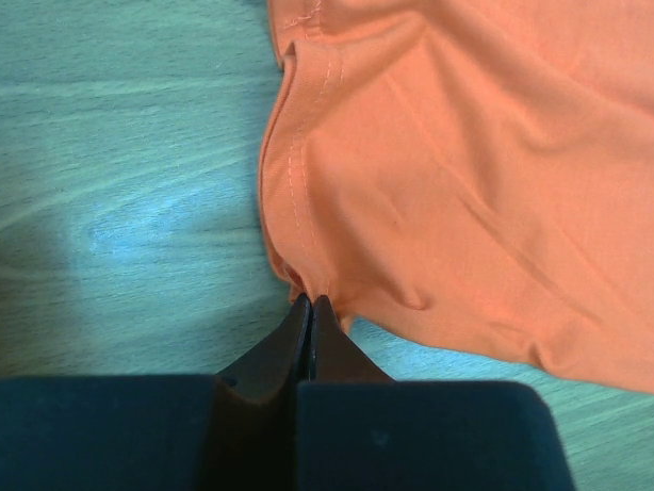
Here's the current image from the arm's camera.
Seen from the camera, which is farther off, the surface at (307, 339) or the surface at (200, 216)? The surface at (200, 216)
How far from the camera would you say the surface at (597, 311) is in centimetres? About 17.5 cm
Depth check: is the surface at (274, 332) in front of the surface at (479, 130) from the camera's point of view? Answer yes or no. Yes
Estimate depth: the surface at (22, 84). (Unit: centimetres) About 14.4 cm
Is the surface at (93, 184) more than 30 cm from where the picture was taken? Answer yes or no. No
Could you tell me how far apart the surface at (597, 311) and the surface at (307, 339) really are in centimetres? About 13.8 cm
